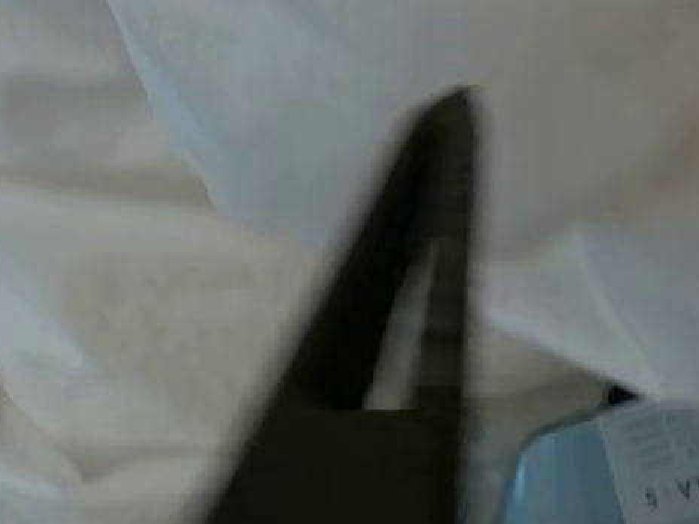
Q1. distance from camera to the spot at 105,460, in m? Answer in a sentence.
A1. The distance between the camera and the spot at 105,460 comes out to 0.472 m.

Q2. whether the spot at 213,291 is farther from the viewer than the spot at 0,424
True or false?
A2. false

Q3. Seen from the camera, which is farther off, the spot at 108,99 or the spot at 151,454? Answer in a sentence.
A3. Between the spot at 108,99 and the spot at 151,454, the object deeper in the scene is the spot at 151,454.

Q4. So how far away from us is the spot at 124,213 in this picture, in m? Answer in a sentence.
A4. From where the picture was taken, the spot at 124,213 is about 0.395 m away.

